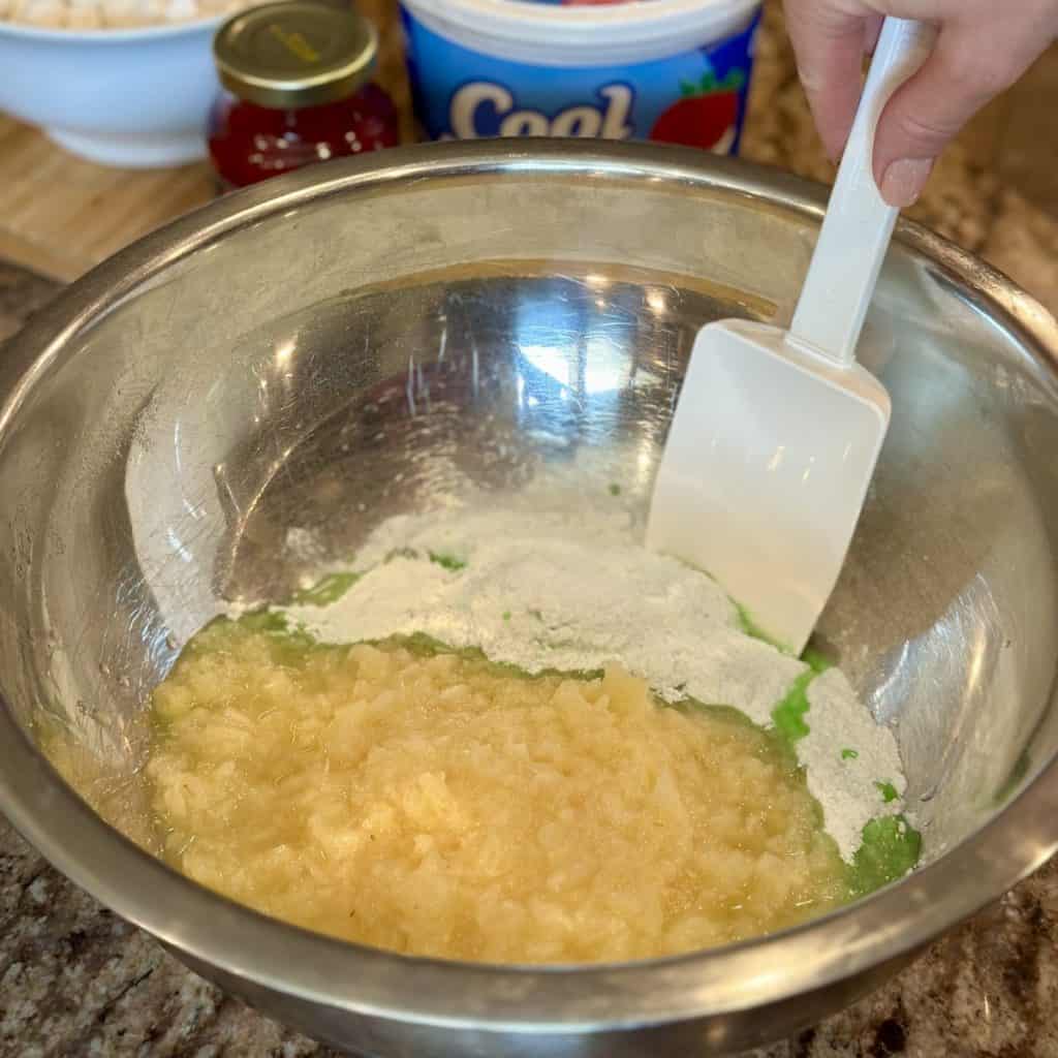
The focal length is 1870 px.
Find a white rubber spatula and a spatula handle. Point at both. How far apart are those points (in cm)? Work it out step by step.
White rubber spatula: at (789, 404), depth ≈ 64.4 cm
Spatula handle: at (856, 212), depth ≈ 59.8 cm
Gap in the image plane ≈ 6.0 cm
Depth gap = 64.4 − 59.8 = 4.6 cm
Straight-line distance = √(gap in the image plane² + depth gap²) = √(6.0² + 4.6²) = 7.6 cm
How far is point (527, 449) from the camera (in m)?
0.713
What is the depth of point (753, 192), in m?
0.643
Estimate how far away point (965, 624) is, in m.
0.620
